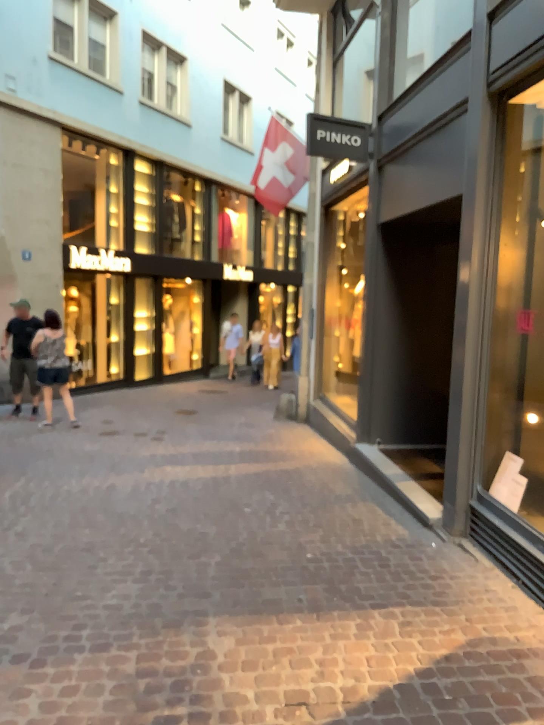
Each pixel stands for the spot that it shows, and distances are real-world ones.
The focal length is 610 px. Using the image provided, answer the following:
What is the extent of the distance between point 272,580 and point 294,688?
1006 millimetres

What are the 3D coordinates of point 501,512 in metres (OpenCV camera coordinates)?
(1.36, 0.93, 3.61)

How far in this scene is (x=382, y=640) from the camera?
2607mm

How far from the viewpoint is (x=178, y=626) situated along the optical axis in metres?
2.73

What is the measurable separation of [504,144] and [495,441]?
187 centimetres

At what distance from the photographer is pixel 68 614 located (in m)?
2.84

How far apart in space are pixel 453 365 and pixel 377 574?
1.48m

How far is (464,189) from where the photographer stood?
12.9 feet

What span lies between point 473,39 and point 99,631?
154 inches

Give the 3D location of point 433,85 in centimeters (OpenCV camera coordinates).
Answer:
(125, -207, 470)

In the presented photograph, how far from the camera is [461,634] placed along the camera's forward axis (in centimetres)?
267

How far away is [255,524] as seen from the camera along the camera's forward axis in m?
4.23

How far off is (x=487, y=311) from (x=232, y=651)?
99.1 inches

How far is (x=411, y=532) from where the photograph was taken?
4059 millimetres

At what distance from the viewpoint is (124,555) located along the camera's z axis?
11.8 ft

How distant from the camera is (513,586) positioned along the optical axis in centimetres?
322

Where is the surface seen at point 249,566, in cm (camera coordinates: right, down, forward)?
(-12, 120, 346)
